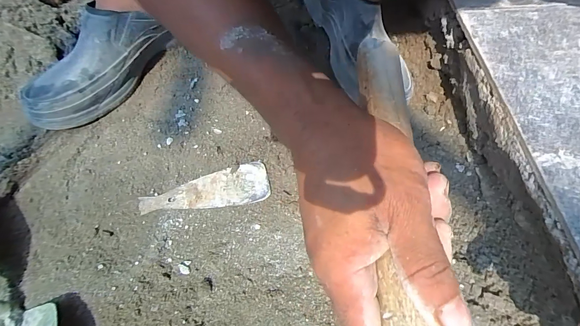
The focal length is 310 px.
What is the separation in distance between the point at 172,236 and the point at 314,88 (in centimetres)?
23.2

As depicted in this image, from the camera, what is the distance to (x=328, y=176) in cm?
14.7

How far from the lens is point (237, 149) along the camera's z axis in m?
0.352

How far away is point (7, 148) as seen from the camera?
400 millimetres

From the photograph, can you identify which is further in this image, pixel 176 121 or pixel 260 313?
pixel 176 121

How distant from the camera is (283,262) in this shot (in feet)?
0.997

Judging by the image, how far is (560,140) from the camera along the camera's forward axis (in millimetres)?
269

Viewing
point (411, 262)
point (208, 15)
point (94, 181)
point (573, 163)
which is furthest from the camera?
point (94, 181)

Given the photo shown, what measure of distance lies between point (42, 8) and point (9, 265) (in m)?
0.361

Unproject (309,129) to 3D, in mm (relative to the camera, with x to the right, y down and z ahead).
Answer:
(10, -17, 158)

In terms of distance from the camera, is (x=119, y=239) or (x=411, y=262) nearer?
(x=411, y=262)

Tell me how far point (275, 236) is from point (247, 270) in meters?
0.042

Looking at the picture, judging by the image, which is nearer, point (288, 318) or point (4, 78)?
point (288, 318)

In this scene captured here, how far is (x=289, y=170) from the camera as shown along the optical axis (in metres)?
0.353

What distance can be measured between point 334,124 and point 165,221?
24.3cm

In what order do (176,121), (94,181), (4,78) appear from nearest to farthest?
(94,181)
(176,121)
(4,78)

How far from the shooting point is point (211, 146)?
36.7 centimetres

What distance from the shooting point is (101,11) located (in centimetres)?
37.9

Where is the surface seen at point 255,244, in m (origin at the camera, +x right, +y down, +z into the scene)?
(-0.034, 0.081, 0.312)

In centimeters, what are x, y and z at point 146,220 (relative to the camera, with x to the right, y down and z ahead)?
(-14.9, 6.0, 32.6)

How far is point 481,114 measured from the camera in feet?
1.090

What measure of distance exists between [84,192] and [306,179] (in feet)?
0.982

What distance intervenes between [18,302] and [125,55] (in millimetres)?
286
